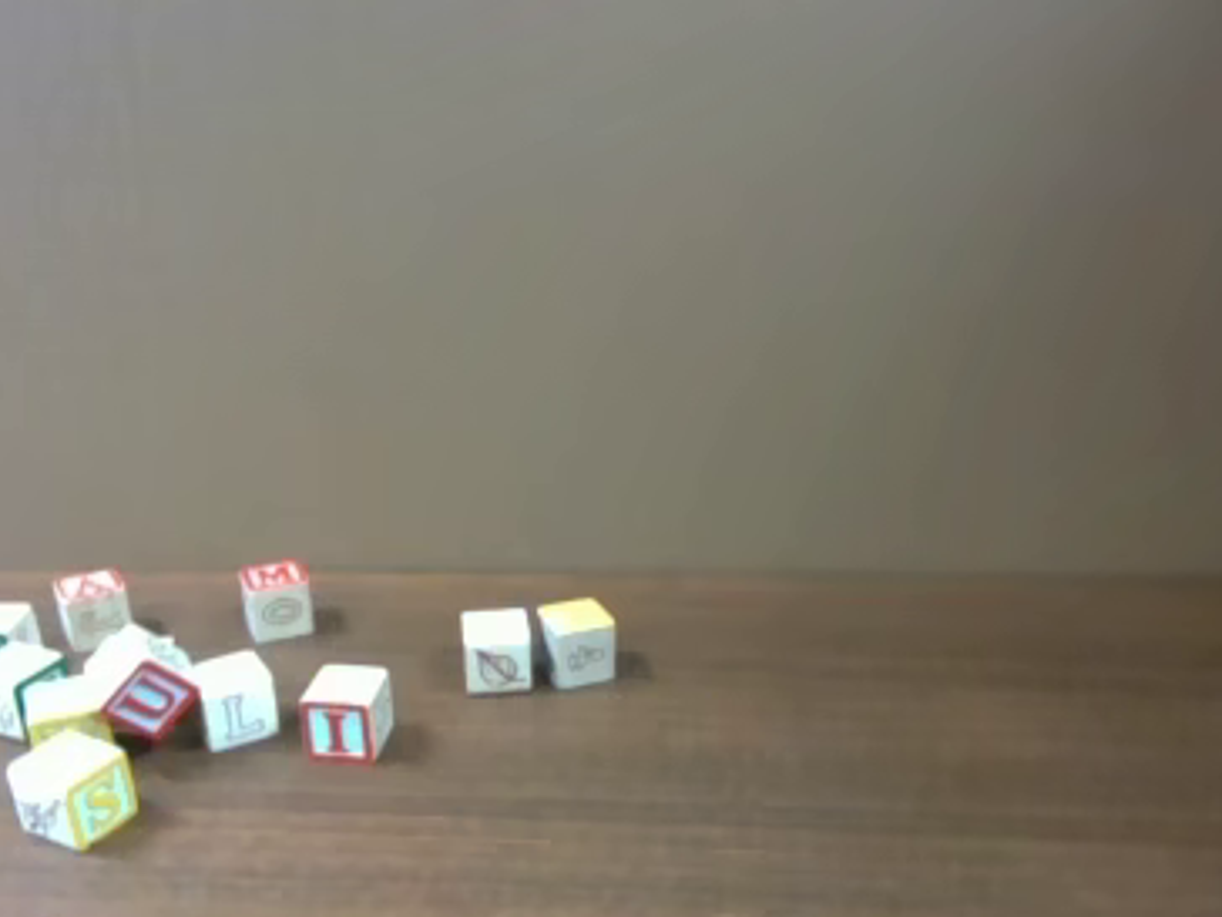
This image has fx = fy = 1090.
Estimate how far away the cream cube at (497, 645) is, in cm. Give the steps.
Physical size ~ 3.9 cm
Edges: (494, 609), (501, 693)
Apparent size = sqrt((501 - 494)**2 + (693 - 609)**2) = 84 px
Distance from the camera = focal length * physical size / apparent size = 1090 * 3.9 / 84 = 50.6 cm
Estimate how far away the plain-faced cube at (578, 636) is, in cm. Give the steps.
Physical size ~ 3.8 cm
Edges: (573, 604), (586, 684)
Apparent size = sqrt((586 - 573)**2 + (684 - 604)**2) = 81 px
Distance from the camera = focal length * physical size / apparent size = 1090 * 3.8 / 81 = 51.1 cm
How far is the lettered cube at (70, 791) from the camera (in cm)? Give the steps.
Physical size ~ 4.6 cm
Edges: (20, 822), (126, 758)
Apparent size = sqrt((126 - 20)**2 + (822 - 758)**2) = 124 px
Distance from the camera = focal length * physical size / apparent size = 1090 * 4.6 / 124 = 40.4 cm
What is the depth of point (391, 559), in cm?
64.2
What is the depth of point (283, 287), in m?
0.571
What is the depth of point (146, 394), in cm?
59.7
